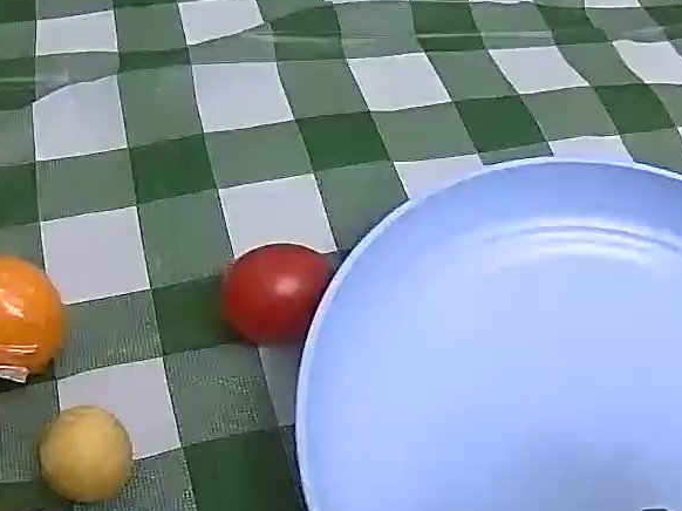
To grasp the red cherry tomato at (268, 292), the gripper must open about 2.8 centimetres.
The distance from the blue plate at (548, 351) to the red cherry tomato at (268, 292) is 8.6 centimetres.
